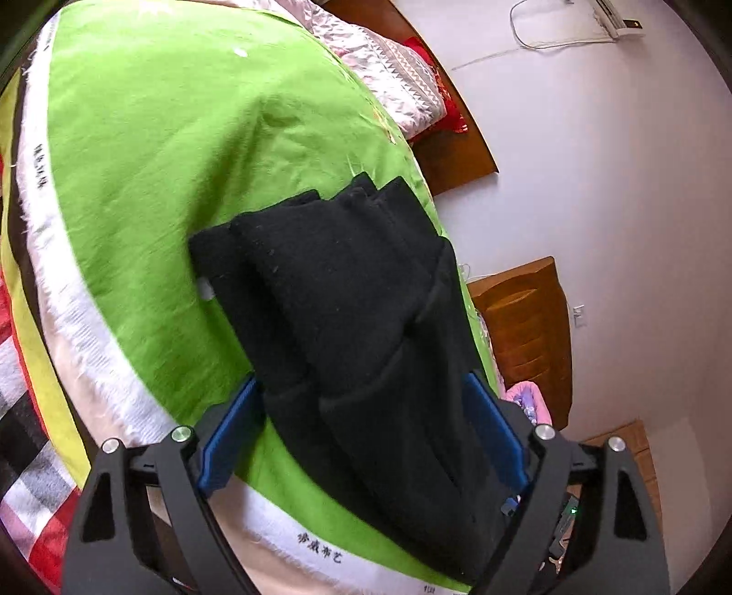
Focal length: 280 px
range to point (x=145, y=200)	6.8 cm
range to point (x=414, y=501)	9.9 cm
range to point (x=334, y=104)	17.9 cm
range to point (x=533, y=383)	174.0 cm
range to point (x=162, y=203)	7.2 cm
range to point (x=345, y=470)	9.4 cm
